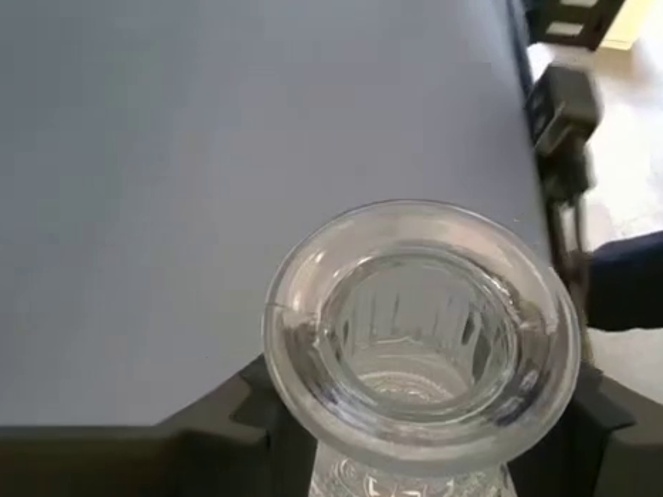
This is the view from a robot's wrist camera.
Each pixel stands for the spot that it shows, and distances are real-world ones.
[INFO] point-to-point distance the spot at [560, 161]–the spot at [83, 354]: 27.6 centimeters
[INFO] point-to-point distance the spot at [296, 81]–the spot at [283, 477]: 30.4 centimeters
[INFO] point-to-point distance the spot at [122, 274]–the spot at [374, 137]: 17.3 centimeters
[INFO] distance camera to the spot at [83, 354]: 22.2 centimeters
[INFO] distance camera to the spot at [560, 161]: 26.5 centimeters
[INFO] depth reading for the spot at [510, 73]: 34.7 centimeters
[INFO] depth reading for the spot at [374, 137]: 30.5 centimeters
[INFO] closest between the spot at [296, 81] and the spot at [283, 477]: the spot at [283, 477]
